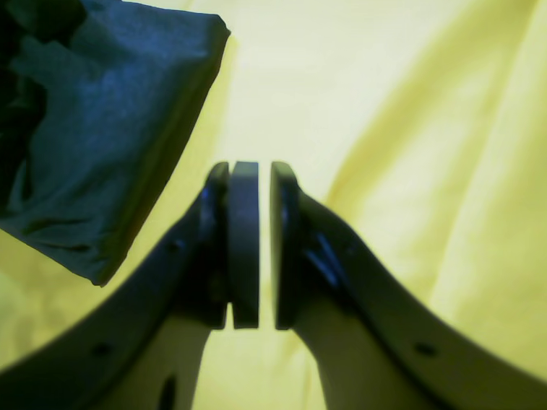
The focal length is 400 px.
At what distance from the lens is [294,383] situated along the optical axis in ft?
0.746

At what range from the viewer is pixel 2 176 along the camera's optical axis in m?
0.289

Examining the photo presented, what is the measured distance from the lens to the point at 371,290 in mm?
72

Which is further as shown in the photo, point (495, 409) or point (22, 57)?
point (22, 57)

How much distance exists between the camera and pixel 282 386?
0.229 meters

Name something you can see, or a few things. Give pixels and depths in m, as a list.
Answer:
- T-shirt [84,115]: 0.272 m

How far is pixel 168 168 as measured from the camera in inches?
11.06

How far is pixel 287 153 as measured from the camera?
0.267 metres

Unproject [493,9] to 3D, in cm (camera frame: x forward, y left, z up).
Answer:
(26.0, -14.1, 12.5)

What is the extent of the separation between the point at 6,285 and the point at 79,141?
0.131 meters

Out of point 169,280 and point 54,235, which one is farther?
point 54,235

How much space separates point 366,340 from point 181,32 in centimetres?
28.4

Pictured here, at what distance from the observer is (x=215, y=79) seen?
0.297 meters

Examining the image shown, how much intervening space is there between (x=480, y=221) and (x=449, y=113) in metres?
0.070

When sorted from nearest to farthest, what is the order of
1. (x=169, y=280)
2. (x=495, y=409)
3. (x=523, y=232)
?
(x=495, y=409) → (x=169, y=280) → (x=523, y=232)

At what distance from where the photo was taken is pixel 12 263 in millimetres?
299

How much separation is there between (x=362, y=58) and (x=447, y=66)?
54 mm

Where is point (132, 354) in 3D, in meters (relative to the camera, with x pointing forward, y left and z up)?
(0.057, 0.021, -0.022)
